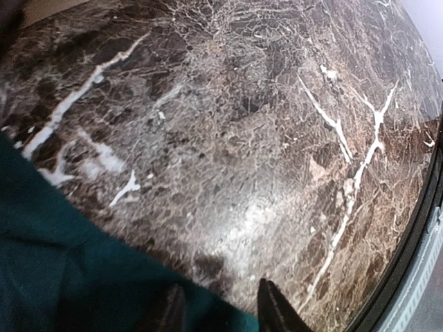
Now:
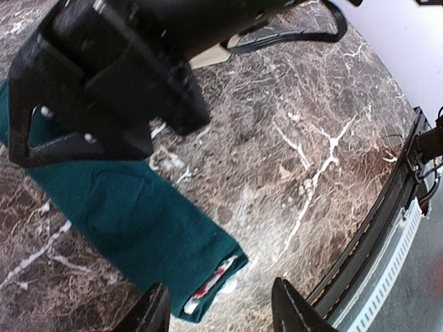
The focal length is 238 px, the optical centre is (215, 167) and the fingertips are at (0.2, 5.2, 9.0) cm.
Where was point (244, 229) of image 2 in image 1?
[245, 283]
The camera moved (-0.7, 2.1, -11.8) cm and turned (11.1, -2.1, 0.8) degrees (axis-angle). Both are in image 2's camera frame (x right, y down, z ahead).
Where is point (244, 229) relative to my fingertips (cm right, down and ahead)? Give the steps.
Match in image 1: (245, 283)
Lens distortion: significant, but it mostly cancels in the depth
Corrected for the turn = (245, 283) rotated by (-11.1, 2.1, -0.8) degrees = (261, 347)
Parallax in y = 347 - 229 = 118 px
Pixels from centre = 347 - 167 = 180 px
Depth = (focal length × move down - pixels from centre × move ahead) / parallax = (238 × 2.1 - 180 × (-11.8)) / 118 = (499.8 - (-2124)) / 118 = 2623.8 / 118 = 22.2 cm
Right of the camera ≈ 2.8 cm
Down from the camera ≈ 6.0 cm
Offset = (right, down, depth) - fingertips = (2.8, 6.0, 22.2) - (0.2, 5.2, 9.0) = (2.6, 0.8, 13.2) cm
Between the fingers? no
